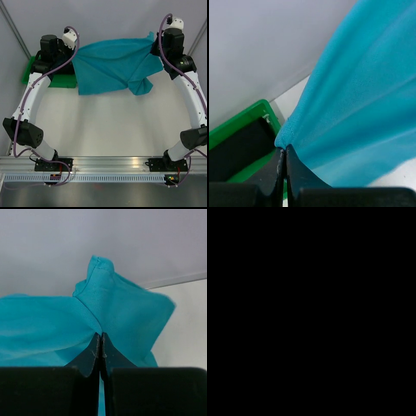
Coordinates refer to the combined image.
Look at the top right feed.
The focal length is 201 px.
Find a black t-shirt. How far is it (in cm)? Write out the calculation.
Pixel: (222, 155)
Endpoints: (219, 143), (238, 172)
Apparent size = sqrt((238 - 219)^2 + (172 - 143)^2) = 35 px
True size: about 9.0 cm
Distance from the camera = focal length * true size / apparent size = 201 * 9.0 / 35 = 51.7 cm
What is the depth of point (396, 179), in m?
0.42
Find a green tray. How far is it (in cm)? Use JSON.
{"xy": [211, 139], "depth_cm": 54.6}
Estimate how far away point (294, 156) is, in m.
0.12
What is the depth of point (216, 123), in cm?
59.4
